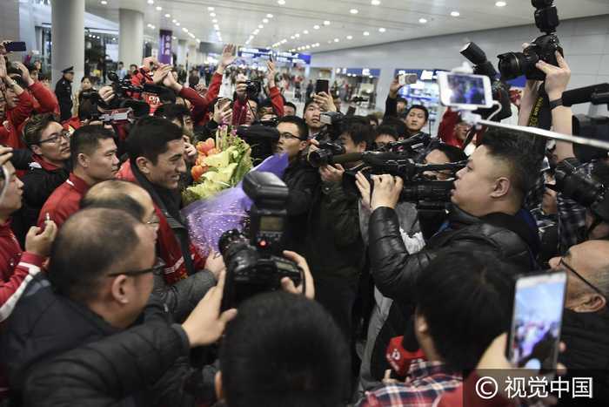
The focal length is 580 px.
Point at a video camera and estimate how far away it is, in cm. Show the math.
Position in the image: (260, 244)
Edge pixels: (248, 296), (271, 172)
Size in pixels = sqrt((271 - 248)^2 + (296 - 172)^2) = 126 px
True size: about 24.4 cm
Depth = focal length * true size / size in pixels = 580 * 24.4 / 126 = 112.3 cm
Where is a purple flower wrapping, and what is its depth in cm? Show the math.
Position in the image: (224, 209)
Edge pixels: (190, 240), (286, 154)
Size in pixels = sqrt((286 - 190)^2 + (240 - 154)^2) = 129 px
True size: about 35.4 cm
Depth = focal length * true size / size in pixels = 580 * 35.4 / 129 = 159.2 cm
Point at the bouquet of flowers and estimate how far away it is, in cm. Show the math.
Position in the image: (218, 165)
Edge pixels: (188, 203), (240, 138)
Size in pixels = sqrt((240 - 188)^2 + (203 - 138)^2) = 83 px
True size: about 25.6 cm
Depth = focal length * true size / size in pixels = 580 * 25.6 / 83 = 178.9 cm
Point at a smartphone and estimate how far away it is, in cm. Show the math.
Position in the image: (537, 321)
Edge pixels: (530, 368), (545, 272)
Size in pixels = sqrt((545 - 530)^2 + (368 - 272)^2) = 97 px
True size: about 14.9 cm
Depth = focal length * true size / size in pixels = 580 * 14.9 / 97 = 89.1 cm
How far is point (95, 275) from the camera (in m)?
1.11
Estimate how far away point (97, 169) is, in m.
1.88
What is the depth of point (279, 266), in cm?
114.0
